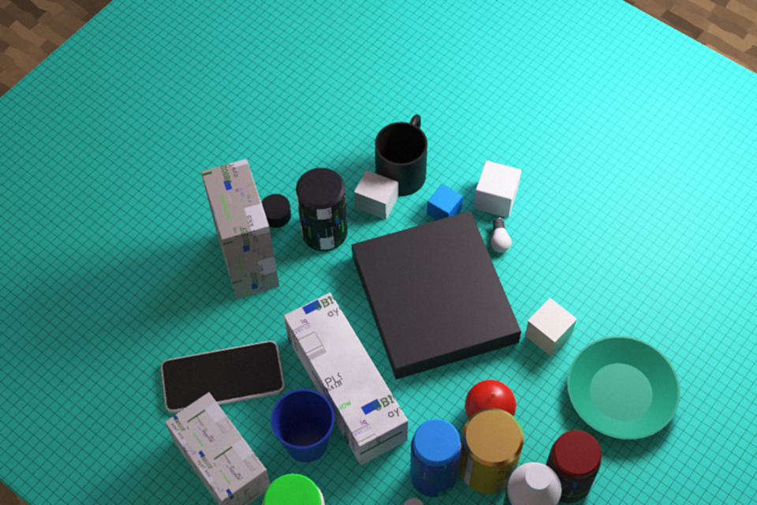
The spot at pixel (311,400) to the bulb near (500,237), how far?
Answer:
0.36 m
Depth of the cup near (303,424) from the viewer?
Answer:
The cup near (303,424) sits about 1.55 m away.
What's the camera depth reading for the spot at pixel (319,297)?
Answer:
I'd say 1.65 m.
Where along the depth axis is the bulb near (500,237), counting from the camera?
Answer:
About 1.66 m from the camera.
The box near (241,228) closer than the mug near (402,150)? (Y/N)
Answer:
Y
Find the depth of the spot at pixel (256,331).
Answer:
1.62 m, roughly.
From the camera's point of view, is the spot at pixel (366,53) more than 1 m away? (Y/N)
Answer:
Y
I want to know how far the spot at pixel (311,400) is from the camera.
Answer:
Roughly 1.50 m.
